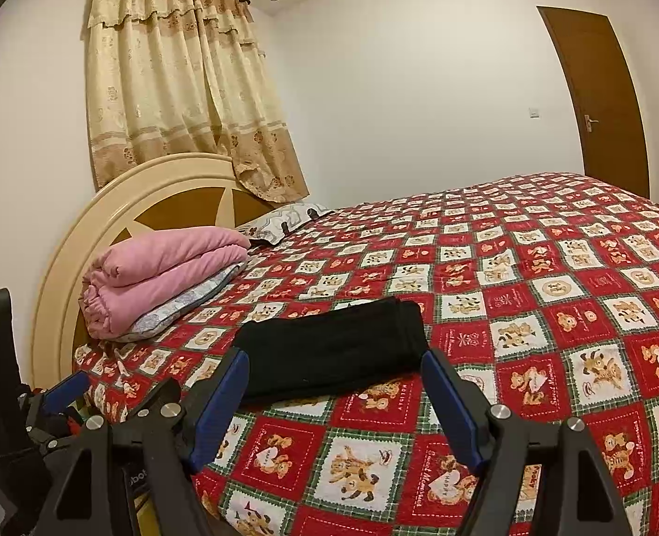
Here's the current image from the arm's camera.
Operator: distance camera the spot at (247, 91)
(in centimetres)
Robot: 163.7 centimetres
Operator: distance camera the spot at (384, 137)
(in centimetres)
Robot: 224.1 centimetres
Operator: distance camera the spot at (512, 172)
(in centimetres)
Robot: 195.3 centimetres
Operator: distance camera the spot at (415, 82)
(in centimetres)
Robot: 197.6 centimetres
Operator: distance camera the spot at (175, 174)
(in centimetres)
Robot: 113.9 centimetres
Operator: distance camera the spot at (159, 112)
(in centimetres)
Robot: 110.5 centimetres
